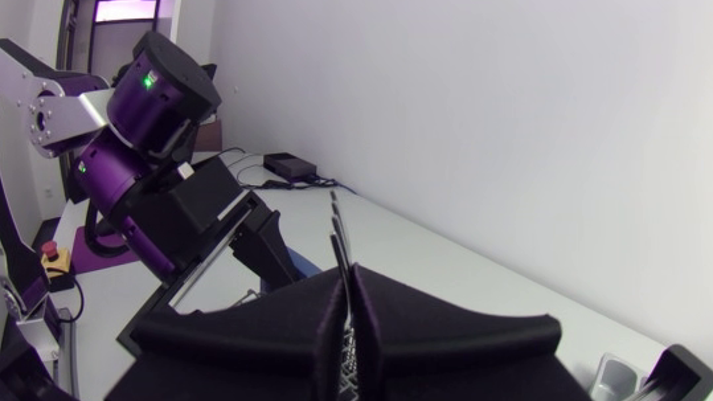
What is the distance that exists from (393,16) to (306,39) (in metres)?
0.493

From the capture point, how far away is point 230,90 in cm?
188.8

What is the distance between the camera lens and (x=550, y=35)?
48.9 centimetres

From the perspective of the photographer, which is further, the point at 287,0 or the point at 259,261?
the point at 287,0

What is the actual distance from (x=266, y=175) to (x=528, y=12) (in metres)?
1.044

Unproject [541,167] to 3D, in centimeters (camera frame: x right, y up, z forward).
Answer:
(41.9, 7.2, 58.7)

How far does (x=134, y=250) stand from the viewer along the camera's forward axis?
0.154 m

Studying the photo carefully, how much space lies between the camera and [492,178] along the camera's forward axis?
686 mm

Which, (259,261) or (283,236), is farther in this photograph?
(283,236)

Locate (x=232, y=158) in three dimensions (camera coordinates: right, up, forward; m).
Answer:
(-0.595, 0.201, 1.345)

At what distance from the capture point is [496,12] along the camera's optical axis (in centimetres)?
56.9

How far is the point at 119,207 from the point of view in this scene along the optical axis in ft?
0.474

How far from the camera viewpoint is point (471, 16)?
2.042ft

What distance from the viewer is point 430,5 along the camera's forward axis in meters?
0.697

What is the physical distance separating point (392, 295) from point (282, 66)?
57.51 inches

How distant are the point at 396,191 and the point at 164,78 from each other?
0.835 m

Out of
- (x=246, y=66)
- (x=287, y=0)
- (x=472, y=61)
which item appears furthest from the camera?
(x=246, y=66)
